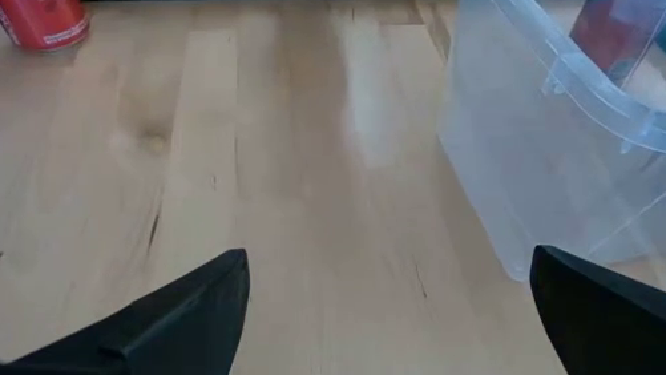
Prompt: how far is it pixel [126, 0] to pixel [508, 142]
Use cm. Format: JSON
Response: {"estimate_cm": 41.2}

Prompt: I need to know if pixel [610, 21] is closer than 60 cm to the camera. Format: JSON
Response: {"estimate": true}

Prompt: depth of pixel [508, 142]
Use cm. Format: JSON
Response: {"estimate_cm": 25.3}

Prompt: Depth-wise, pixel [362, 170] or pixel [126, 0]: which comes first? Format: JSON
Response: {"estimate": "pixel [362, 170]"}

Prompt: What depth does the camera see pixel [255, 218] at? Use cm. Format: JSON
Response: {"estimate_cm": 29.2}

Prompt: For this image, determine the depth of pixel [630, 295]. Use cm. Format: JSON
Response: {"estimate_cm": 7.6}

Prompt: how far is it pixel [255, 218] to pixel [610, 21]
Use cm. Format: JSON
Response: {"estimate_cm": 32.9}

Prompt: Let me know the depth of pixel [209, 1]. Use cm. Format: JSON
Response: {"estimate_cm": 46.3}

